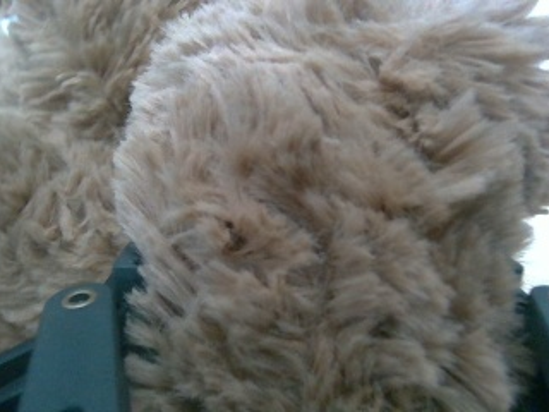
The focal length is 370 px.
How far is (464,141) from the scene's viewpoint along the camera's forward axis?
0.069 m

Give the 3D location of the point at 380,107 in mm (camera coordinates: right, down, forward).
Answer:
(20, -19, 72)

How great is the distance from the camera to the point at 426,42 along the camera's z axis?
0.239 feet

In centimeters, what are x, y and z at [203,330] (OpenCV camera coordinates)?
(-1.3, 2.2, 6.7)

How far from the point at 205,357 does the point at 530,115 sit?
2.95 inches

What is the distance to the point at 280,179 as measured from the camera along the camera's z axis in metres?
0.071

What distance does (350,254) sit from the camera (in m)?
0.067

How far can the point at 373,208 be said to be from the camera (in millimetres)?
69

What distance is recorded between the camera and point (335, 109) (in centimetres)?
7.2

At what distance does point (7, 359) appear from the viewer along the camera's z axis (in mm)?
67

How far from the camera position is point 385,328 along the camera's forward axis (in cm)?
6.4

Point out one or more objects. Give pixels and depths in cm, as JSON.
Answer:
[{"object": "brown teddy bear", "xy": [331, 213], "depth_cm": 6.9}]

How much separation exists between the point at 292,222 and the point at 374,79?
32 millimetres

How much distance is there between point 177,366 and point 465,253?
5.6cm

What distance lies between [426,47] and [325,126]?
0.025m
